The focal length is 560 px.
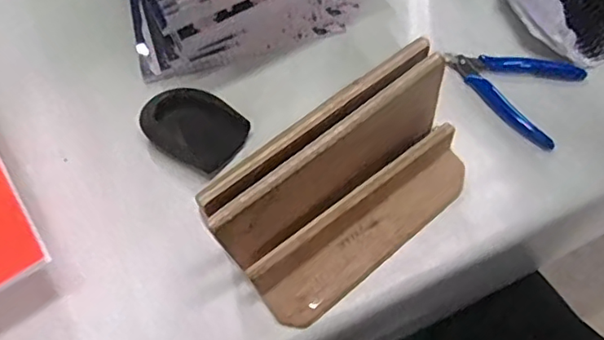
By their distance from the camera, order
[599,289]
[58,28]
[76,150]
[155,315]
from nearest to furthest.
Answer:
[155,315], [76,150], [58,28], [599,289]

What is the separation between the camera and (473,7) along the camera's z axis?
1.749ft

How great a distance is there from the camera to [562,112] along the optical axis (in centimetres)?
48.8

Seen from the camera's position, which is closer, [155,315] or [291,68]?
[155,315]

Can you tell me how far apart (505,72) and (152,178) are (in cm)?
33.0

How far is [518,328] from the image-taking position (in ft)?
1.959

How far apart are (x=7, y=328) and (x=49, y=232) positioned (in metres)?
0.081

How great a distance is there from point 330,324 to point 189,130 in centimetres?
20.3

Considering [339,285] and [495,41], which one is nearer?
[339,285]

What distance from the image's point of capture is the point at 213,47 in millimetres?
529

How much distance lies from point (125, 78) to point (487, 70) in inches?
13.36

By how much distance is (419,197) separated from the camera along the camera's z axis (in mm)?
463

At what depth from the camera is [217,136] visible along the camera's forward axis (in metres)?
0.495

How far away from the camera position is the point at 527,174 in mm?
474

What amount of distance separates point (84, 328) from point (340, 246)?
0.212 m

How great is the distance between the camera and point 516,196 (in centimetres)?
46.4

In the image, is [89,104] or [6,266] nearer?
[6,266]

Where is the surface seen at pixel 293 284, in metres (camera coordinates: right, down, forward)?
(-0.007, 0.090, 0.441)

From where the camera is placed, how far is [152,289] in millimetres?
462

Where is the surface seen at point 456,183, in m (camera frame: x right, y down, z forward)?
(0.130, 0.012, 0.465)

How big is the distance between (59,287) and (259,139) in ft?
0.668

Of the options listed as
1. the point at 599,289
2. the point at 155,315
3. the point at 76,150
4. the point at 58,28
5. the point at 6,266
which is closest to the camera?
the point at 6,266

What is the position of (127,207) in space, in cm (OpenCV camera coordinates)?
(-14.9, 3.2, 48.9)
